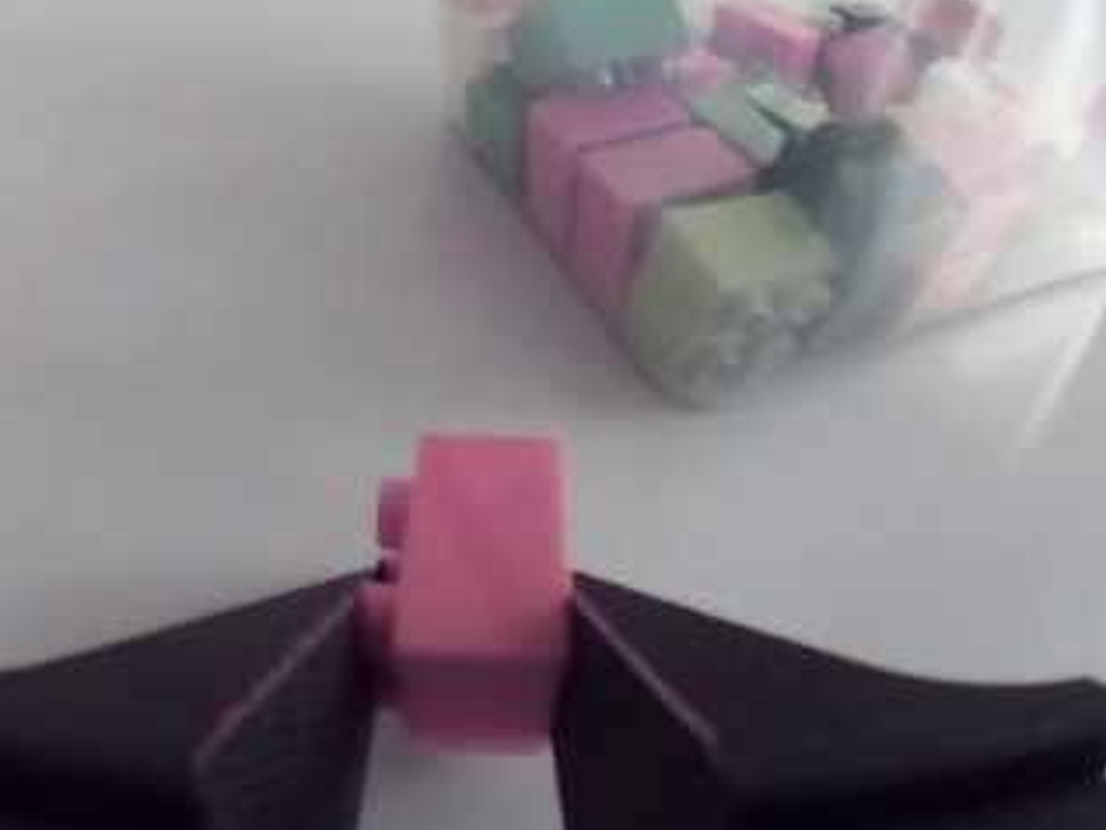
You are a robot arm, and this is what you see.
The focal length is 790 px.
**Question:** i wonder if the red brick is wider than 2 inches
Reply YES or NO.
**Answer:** NO

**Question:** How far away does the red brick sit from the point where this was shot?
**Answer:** The red brick sits about 3.5 inches away.

